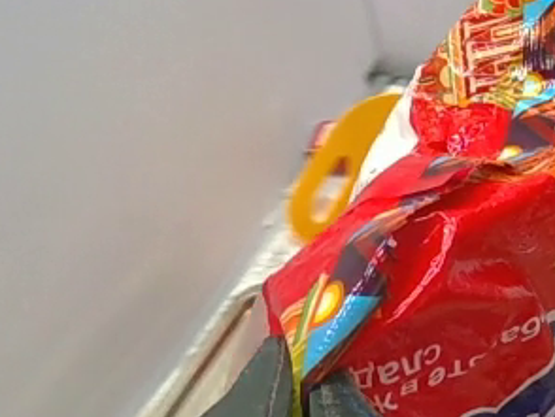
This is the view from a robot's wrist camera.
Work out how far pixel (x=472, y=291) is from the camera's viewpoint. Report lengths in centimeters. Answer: 13.2 centimeters.
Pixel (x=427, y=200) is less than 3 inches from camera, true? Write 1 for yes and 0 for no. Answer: 0
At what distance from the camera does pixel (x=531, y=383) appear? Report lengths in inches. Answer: 5.8 inches.
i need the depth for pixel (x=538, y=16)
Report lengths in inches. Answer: 7.2 inches.
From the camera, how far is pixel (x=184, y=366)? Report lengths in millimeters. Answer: 730 millimeters.
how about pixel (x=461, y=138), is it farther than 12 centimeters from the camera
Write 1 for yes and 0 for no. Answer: 1
